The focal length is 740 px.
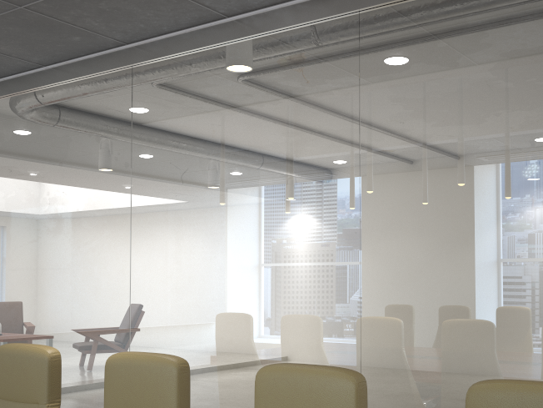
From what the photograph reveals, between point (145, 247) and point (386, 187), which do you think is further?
point (145, 247)

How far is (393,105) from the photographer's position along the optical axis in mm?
4376

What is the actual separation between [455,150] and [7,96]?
4307mm

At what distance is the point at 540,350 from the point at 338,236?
4.53ft

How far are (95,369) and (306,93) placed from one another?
8.97 feet

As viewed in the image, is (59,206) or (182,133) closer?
(182,133)

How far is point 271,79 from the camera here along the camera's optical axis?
16.2 ft

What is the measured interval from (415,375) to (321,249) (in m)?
0.97

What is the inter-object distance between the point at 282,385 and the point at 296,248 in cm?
222

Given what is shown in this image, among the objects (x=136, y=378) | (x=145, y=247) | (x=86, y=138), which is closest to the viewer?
(x=136, y=378)

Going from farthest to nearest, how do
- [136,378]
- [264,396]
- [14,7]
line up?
[14,7] > [136,378] > [264,396]

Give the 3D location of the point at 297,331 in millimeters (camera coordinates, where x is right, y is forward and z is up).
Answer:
(167, 4642, -808)

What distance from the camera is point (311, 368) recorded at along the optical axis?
248 cm

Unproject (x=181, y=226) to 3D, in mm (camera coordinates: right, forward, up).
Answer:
(-639, 5322, -163)

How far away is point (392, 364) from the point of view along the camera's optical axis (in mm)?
4221

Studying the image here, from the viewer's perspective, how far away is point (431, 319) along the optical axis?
410 centimetres

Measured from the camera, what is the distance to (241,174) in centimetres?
503

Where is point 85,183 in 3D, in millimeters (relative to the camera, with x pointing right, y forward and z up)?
(-1485, 5997, 156)

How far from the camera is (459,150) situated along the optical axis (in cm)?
410

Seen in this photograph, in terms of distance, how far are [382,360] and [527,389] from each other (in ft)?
7.46

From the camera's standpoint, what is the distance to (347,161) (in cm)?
453

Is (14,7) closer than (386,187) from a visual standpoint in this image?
No

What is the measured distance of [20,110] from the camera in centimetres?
660
